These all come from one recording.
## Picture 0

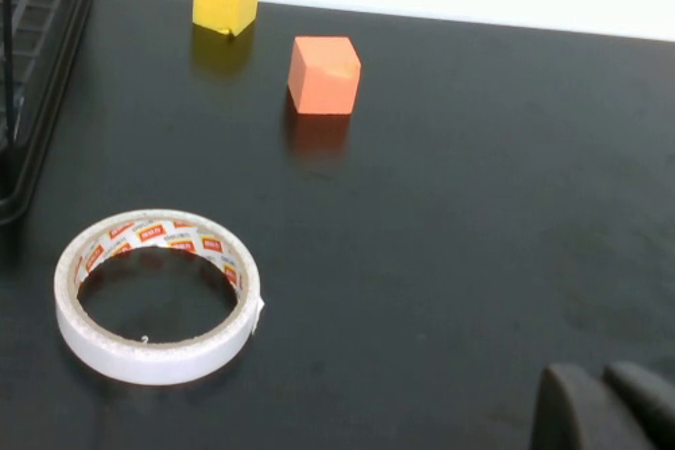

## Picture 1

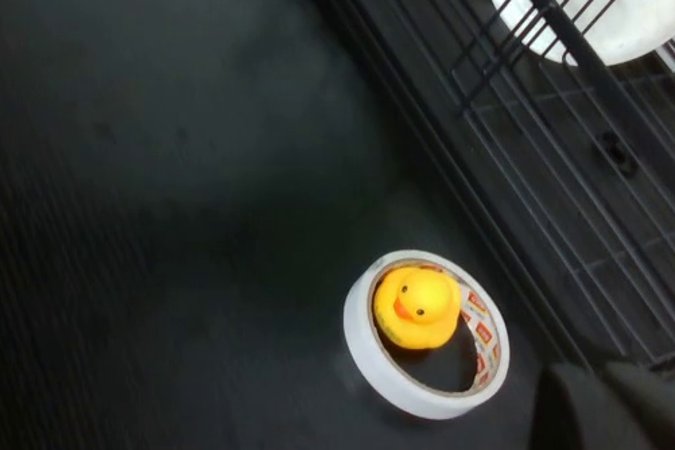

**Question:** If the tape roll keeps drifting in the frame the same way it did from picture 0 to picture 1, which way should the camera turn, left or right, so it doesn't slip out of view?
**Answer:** right

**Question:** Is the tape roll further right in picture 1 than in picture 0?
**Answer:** yes

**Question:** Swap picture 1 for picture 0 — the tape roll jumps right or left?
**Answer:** left

